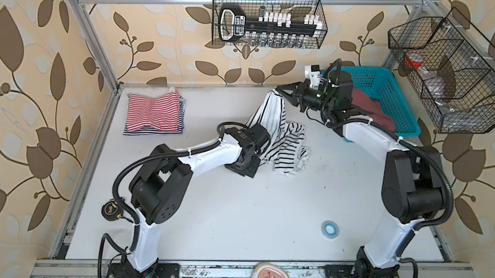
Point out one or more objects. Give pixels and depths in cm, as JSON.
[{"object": "navy striped folded tank top", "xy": [183, 101], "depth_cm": 116.0}, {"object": "blue tape roll", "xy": [329, 229], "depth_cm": 84.5}, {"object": "black tool in basket", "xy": [233, 23], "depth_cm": 85.0}, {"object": "red striped folded tank top", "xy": [163, 113], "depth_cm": 109.8}]
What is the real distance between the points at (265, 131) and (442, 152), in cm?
61.5
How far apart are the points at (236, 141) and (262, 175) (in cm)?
34.7
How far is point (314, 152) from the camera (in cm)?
101.3
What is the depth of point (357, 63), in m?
1.17
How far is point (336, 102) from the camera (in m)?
0.73
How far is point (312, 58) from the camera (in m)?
1.16
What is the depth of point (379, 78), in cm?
117.5
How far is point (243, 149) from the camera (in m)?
0.66
